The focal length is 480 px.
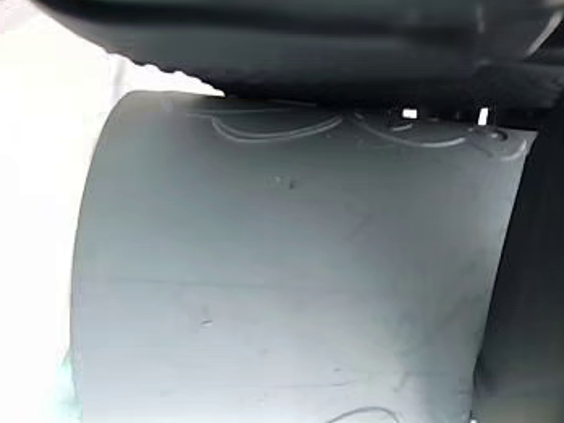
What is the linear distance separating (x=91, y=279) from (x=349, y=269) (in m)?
0.039

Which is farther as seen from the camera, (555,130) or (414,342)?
(414,342)

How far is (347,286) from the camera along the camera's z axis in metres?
0.074

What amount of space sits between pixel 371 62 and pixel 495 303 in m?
0.039

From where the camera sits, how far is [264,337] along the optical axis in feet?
0.250

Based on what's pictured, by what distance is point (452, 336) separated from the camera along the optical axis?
7.2 centimetres

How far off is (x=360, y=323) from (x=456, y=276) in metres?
0.017

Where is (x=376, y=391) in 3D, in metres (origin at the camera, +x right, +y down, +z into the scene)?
(0.015, 0.029, 0.075)

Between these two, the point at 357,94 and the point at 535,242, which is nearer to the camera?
the point at 535,242

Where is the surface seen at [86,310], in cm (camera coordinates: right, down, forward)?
(-2.8, 1.5, 8.0)

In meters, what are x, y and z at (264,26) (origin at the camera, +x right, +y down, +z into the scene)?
(-0.002, -0.021, 0.057)

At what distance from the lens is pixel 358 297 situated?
0.074 m

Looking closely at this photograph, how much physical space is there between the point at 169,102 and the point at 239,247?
0.098ft

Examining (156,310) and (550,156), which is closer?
(550,156)

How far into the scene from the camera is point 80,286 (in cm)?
8.0

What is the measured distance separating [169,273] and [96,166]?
21 millimetres

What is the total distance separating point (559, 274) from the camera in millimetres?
48

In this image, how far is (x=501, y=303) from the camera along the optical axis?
6.4 cm

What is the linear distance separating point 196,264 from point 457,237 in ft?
0.134

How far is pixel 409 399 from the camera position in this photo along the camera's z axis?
0.074m

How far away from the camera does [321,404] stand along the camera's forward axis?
0.076 m
